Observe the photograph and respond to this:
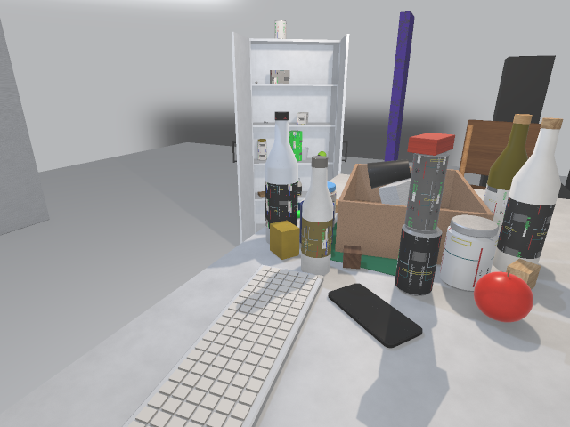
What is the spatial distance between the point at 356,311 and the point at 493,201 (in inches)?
16.75

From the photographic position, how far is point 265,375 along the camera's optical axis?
429mm

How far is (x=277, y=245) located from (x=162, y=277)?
1.44m

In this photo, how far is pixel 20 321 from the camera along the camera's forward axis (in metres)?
1.61

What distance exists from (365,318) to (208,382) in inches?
10.19

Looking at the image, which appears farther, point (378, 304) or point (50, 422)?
point (378, 304)

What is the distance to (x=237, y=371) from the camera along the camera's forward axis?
1.437 ft

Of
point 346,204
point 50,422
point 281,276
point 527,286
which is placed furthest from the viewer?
point 346,204

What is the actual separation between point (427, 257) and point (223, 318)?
35.3 centimetres

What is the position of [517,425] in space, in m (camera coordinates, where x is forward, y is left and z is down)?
(0.386, -0.258, 0.236)

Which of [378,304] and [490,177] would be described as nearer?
[378,304]

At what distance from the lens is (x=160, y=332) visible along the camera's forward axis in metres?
0.53

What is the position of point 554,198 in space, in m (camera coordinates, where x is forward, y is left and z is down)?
(0.636, -0.494, -0.027)

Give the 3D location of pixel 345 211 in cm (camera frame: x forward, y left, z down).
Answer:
(74.8, -13.0, -0.5)

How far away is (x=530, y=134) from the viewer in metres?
1.90

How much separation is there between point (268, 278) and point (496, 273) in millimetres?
381

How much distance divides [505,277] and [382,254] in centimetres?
25.4

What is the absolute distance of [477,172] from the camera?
2116 mm

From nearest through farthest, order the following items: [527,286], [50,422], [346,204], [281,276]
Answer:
[50,422] → [527,286] → [281,276] → [346,204]

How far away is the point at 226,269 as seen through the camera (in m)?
0.71

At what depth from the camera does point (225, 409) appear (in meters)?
0.38

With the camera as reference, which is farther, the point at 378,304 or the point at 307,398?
the point at 378,304

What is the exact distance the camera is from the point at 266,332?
0.50m
